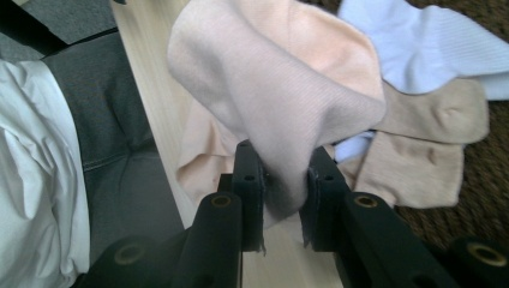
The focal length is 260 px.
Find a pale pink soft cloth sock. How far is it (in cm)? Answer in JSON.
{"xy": [273, 63], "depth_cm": 8.4}
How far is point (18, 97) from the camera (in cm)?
34.8
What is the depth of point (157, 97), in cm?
30.0
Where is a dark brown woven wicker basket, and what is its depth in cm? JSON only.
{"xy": [478, 219], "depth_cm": 25.3}
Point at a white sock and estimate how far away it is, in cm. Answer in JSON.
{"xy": [435, 47], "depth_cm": 24.3}
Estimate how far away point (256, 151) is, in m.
0.097
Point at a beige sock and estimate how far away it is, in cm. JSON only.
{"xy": [411, 173], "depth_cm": 23.5}
